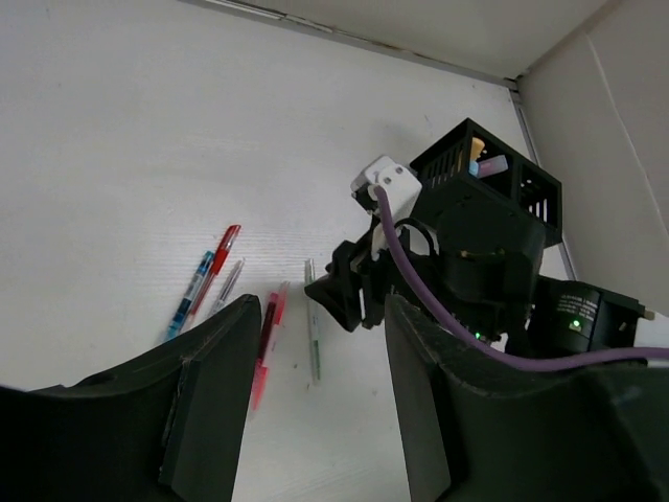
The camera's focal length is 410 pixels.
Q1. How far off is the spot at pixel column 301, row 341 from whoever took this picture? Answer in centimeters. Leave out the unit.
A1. 47.5

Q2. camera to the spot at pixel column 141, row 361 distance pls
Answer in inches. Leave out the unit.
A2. 3.4

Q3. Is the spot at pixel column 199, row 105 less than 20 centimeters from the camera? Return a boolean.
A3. false

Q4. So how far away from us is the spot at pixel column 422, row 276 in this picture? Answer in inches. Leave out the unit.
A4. 12.9

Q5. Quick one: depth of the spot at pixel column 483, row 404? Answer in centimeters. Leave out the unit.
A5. 5.1

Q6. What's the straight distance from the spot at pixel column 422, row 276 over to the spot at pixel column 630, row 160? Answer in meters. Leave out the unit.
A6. 0.637

